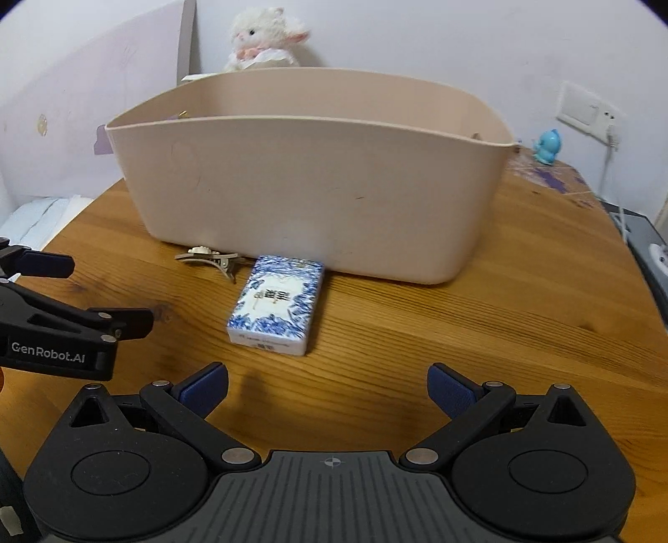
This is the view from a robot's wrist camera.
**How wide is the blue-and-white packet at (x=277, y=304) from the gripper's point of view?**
1.8 in

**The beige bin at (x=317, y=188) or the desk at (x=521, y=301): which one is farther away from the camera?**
The desk

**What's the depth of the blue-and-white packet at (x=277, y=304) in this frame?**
7.1 in

